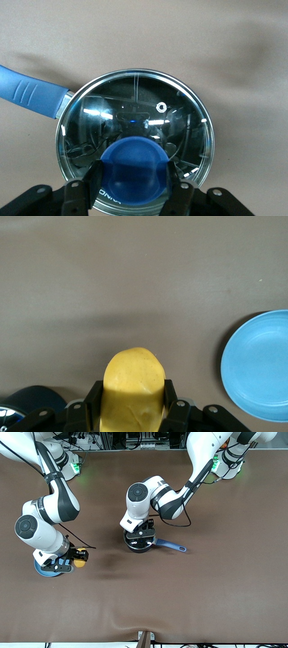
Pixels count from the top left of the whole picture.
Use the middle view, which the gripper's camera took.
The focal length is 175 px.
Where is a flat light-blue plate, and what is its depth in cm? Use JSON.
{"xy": [258, 364], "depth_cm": 31.3}
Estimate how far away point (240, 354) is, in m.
0.313
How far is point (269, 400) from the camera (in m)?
0.316
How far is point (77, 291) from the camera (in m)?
0.346
